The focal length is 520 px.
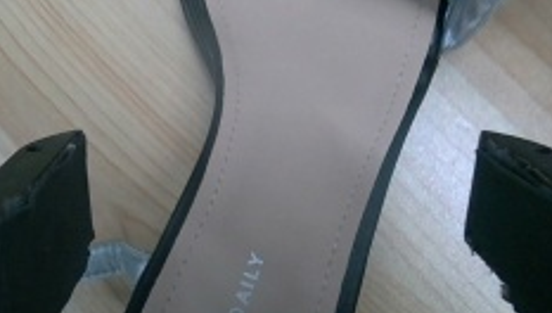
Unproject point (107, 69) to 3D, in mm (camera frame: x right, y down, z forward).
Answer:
(-56, -29, 167)

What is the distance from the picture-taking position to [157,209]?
16.6cm

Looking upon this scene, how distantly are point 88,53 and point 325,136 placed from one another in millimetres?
83

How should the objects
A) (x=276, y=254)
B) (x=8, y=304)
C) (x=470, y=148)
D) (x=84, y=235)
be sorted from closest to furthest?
(x=8, y=304) < (x=84, y=235) < (x=276, y=254) < (x=470, y=148)

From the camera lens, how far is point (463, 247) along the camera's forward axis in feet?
0.556

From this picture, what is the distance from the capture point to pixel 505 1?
172 millimetres

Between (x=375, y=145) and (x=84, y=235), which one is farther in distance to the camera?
(x=375, y=145)

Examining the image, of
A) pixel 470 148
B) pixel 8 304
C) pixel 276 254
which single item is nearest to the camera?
pixel 8 304

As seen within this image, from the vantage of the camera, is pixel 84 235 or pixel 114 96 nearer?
pixel 84 235

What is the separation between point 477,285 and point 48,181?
14.0 centimetres

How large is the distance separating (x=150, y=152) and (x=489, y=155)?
0.357ft

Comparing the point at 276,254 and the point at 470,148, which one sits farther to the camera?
the point at 470,148

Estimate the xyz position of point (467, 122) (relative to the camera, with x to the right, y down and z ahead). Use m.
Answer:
(0.061, -0.011, 0.171)

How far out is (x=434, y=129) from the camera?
17.0cm

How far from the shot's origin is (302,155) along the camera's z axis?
0.516 feet

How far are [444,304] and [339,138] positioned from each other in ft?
0.204

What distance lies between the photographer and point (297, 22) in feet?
0.537

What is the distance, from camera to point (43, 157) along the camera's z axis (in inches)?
3.19

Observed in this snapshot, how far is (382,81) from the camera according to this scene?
0.162m

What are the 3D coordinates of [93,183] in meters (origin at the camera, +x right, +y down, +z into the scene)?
(-0.060, 0.009, 0.166)

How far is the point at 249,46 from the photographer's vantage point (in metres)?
0.163
